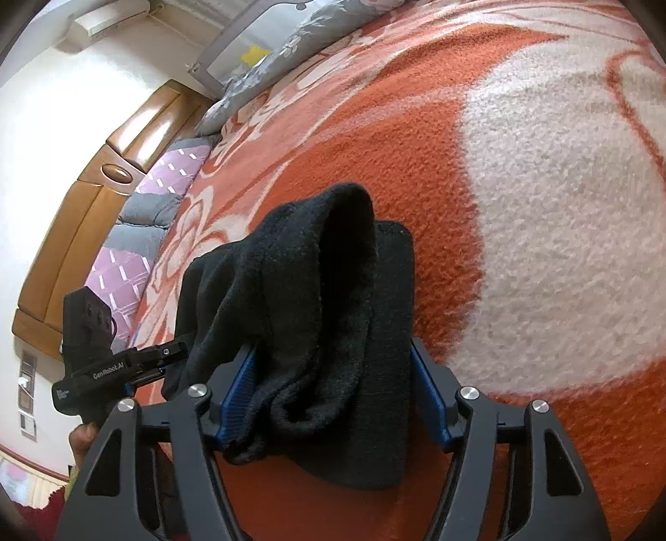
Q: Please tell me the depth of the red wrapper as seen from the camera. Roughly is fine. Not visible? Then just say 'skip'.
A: skip
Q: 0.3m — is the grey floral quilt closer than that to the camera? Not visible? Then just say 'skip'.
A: no
